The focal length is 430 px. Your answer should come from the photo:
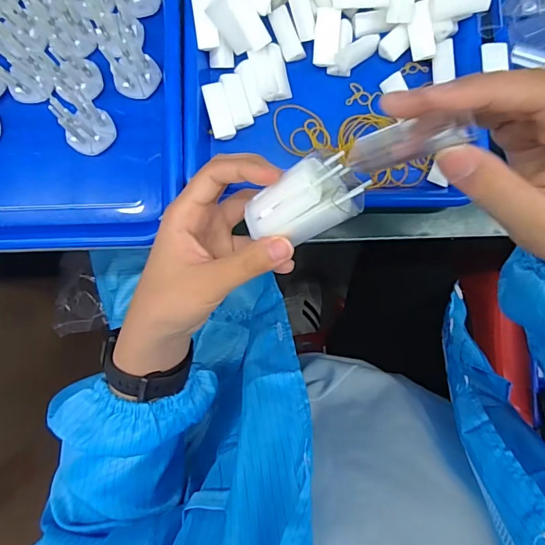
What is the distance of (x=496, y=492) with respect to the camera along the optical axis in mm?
259

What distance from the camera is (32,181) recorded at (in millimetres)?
355

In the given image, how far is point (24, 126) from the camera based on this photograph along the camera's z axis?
1.148 ft

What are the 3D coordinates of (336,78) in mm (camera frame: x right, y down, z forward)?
(56, -173, 365)

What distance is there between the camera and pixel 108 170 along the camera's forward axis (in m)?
0.357

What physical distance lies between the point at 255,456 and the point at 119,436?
0.301 feet

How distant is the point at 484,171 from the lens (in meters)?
0.176

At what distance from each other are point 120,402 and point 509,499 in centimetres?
23.6

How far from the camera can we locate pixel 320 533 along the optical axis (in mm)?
260

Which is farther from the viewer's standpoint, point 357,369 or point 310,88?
point 357,369

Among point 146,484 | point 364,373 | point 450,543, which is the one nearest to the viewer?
point 450,543

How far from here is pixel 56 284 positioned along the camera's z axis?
736 millimetres

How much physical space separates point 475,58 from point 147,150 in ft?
0.942

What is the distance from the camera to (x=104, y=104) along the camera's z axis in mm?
349

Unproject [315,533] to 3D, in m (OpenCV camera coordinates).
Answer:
(0.023, 0.140, 0.260)

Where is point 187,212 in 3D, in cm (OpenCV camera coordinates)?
(-5.1, -3.8, 25.8)

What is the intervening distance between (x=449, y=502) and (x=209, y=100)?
12.77 inches

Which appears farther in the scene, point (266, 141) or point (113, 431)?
point (266, 141)

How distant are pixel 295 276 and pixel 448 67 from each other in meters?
0.641

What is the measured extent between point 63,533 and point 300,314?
0.550 metres

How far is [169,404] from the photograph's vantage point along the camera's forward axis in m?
0.313

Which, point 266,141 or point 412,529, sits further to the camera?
point 266,141

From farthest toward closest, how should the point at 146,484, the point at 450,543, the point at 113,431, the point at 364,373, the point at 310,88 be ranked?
the point at 364,373 > the point at 310,88 > the point at 146,484 > the point at 113,431 > the point at 450,543
